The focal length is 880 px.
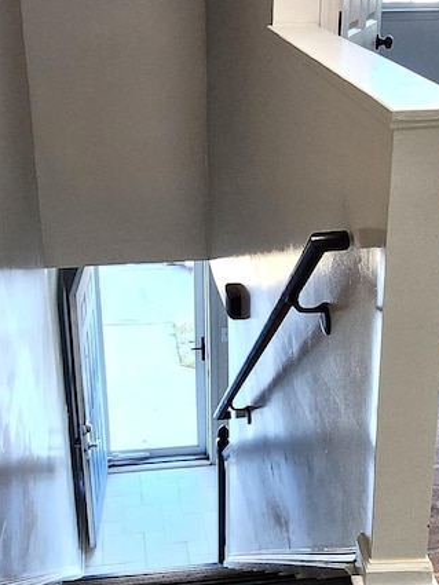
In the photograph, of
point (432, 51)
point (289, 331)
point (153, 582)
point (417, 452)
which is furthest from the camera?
point (432, 51)

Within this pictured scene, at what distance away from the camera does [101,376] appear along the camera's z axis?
7.32 metres

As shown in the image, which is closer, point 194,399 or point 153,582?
point 153,582

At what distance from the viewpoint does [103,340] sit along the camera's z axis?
8209mm

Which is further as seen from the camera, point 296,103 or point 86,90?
point 86,90

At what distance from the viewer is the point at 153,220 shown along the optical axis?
468 cm

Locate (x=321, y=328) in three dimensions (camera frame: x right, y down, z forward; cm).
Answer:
(26, 9, 228)

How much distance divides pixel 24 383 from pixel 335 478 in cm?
166

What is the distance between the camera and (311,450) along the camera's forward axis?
2.52 meters

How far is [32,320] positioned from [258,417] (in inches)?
43.7

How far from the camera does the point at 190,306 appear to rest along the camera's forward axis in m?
8.71

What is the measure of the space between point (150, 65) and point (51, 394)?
1.73m

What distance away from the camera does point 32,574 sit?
3.39m

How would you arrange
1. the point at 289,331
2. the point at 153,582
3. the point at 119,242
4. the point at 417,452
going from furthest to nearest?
the point at 119,242
the point at 289,331
the point at 153,582
the point at 417,452

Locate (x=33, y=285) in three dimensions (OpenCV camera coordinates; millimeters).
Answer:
(-840, -33, 4006)

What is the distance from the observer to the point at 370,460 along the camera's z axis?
188 centimetres

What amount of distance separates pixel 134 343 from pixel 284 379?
224 inches

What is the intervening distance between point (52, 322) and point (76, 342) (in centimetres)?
69

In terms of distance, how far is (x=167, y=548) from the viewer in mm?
6586

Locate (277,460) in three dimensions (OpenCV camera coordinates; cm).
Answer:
(21, 59, 314)

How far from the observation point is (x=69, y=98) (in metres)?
4.30

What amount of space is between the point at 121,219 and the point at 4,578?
90.1 inches

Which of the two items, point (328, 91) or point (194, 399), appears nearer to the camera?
point (328, 91)
